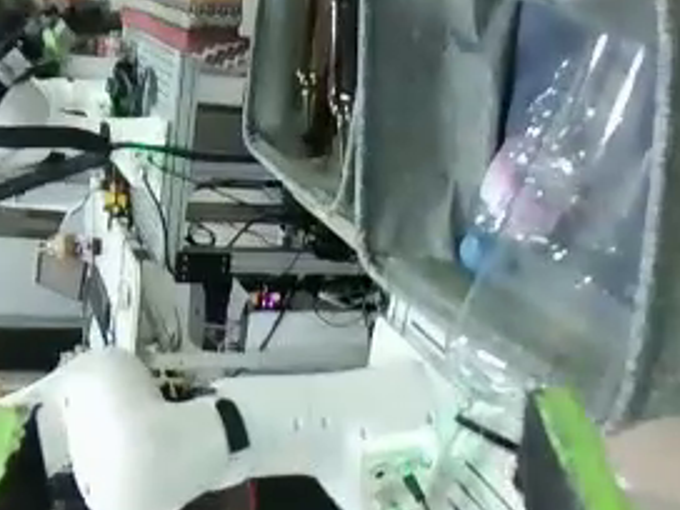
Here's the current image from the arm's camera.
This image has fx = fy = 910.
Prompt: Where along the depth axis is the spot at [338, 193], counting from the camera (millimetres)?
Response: Depth: 776 millimetres.

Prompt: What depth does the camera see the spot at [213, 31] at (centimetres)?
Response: It's 224.5 centimetres away.

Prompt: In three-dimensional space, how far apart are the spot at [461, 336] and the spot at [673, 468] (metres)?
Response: About 0.144 metres, straight-line.

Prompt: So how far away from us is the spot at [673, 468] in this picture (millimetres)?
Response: About 476 millimetres from the camera.

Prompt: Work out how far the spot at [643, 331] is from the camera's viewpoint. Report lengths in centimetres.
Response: Close to 37.7 centimetres.

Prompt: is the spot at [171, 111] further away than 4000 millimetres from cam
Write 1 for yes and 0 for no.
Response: 0

